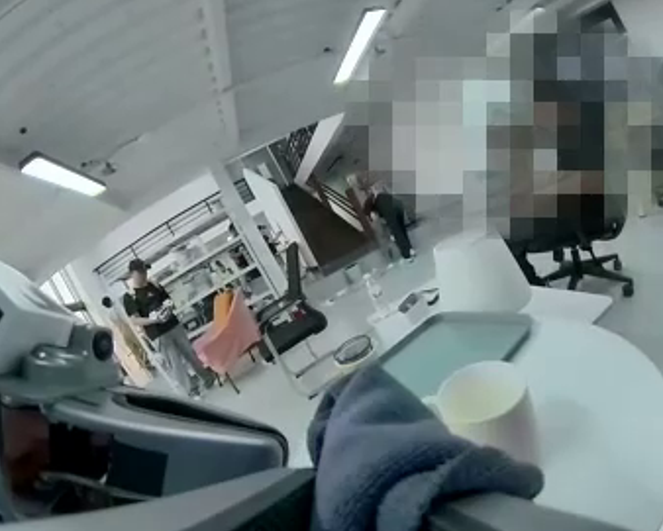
> Between point (322, 96) and point (485, 283), which is further from where the shot was taken?
A) point (485, 283)
B) point (322, 96)
B) point (322, 96)
> How far is point (93, 161) from point (328, 337)?
A) 167 cm
B) 542 cm
C) 301 cm
C) 301 cm
> How far away does point (93, 161) sit from the point where this was shot?
A) 1101 cm
B) 256 cm
C) 531 cm
D) 124 cm
B) 256 cm
> Depth to point (328, 337), please.
A) 106 cm
B) 65 cm
C) 172 cm
D) 279 cm
D) 279 cm
> Please report the distance between the lens and point (169, 251).
A) 188 cm
B) 1542 cm
C) 379 cm
D) 764 cm
C) 379 cm
